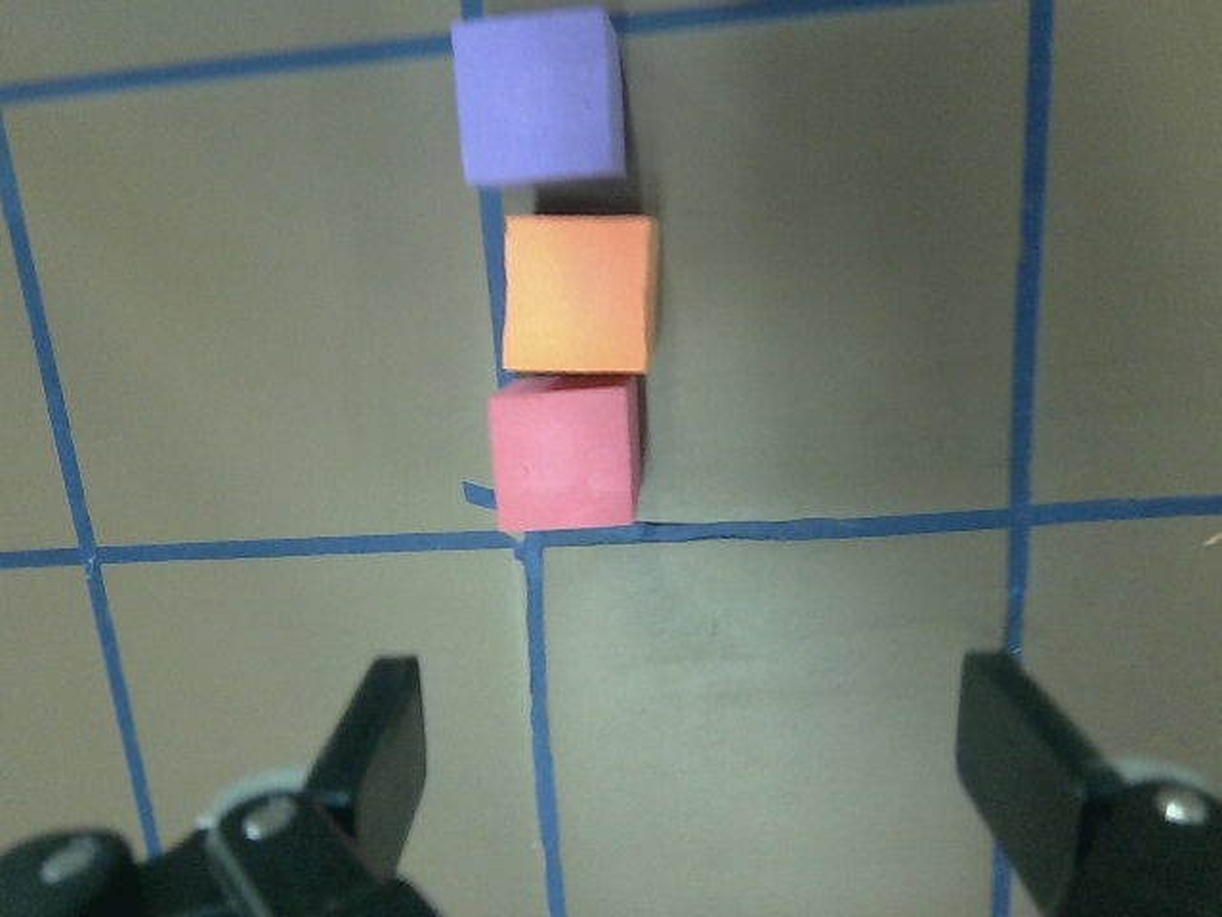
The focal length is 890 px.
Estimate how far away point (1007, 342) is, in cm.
40.5
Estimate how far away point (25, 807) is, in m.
0.519
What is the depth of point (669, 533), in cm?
44.4
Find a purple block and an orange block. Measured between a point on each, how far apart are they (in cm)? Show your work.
Purple block: at (537, 75), depth: about 33.6 cm
Orange block: at (579, 272), depth: about 36.3 cm
Gap across the image: about 7.0 cm
Depth gap = 36.3 - 33.6 = 2.7 cm
Straight-line distance = sqrt(gap across the image^2 + depth gap^2) = sqrt(7.0^2 + 2.7^2) = 7.5 cm
